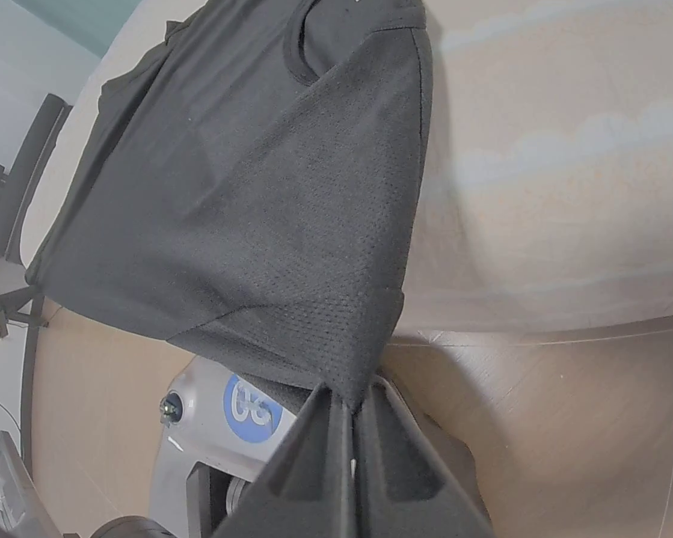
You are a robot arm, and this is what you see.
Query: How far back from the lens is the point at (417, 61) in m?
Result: About 0.127 m
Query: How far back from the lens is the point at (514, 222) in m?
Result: About 0.112 m
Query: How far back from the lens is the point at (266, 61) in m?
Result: About 0.204 m
